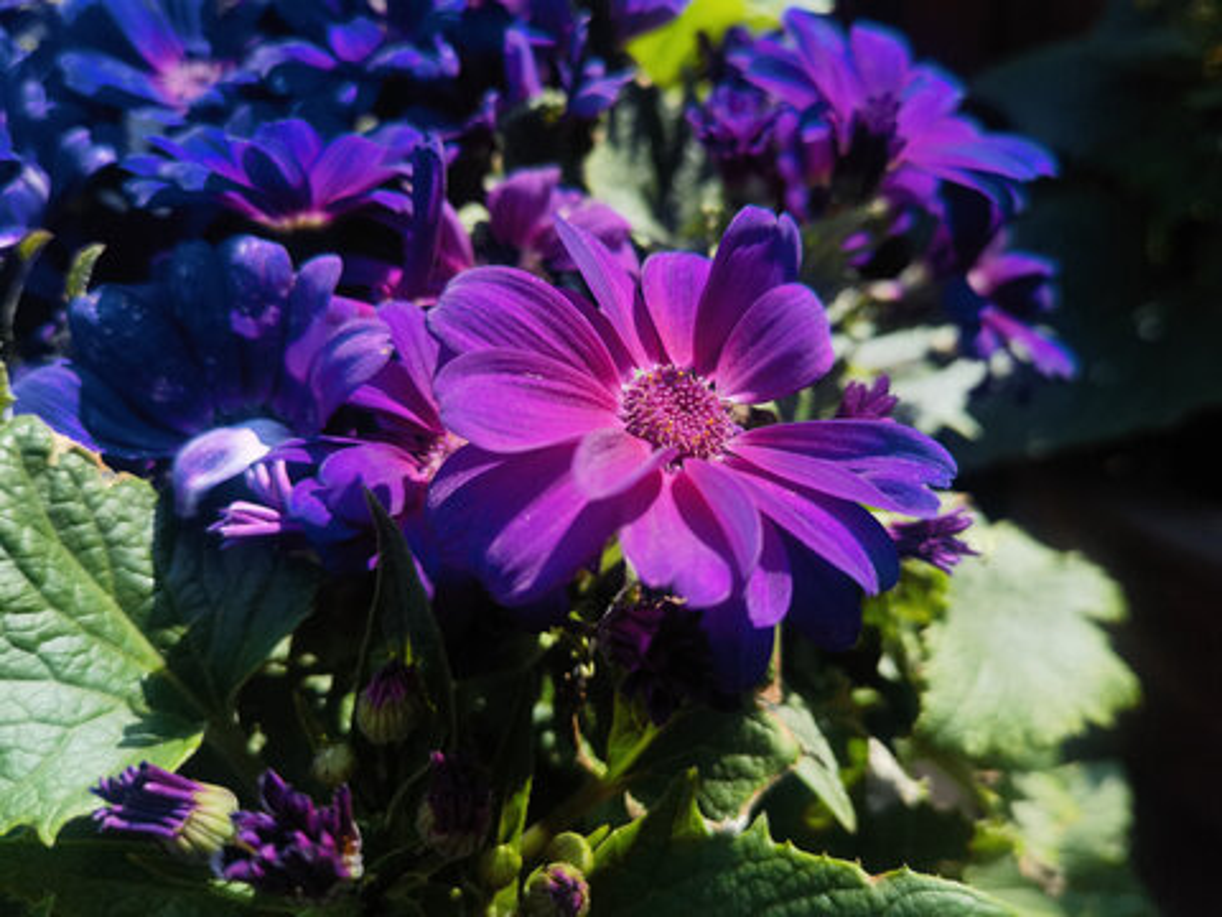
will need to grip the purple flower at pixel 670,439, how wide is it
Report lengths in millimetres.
52 mm, roughly.
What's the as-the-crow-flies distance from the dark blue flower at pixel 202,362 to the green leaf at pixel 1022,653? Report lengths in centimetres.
It's about 12.7 cm.
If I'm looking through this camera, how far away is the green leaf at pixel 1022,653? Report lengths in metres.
The green leaf at pixel 1022,653 sits about 0.267 m away.
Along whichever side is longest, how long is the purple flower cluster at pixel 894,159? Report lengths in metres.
0.061 m, roughly.
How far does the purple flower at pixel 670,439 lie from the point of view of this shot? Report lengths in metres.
Roughly 0.194 m.
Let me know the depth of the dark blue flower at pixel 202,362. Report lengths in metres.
I'd estimate 0.204 m.
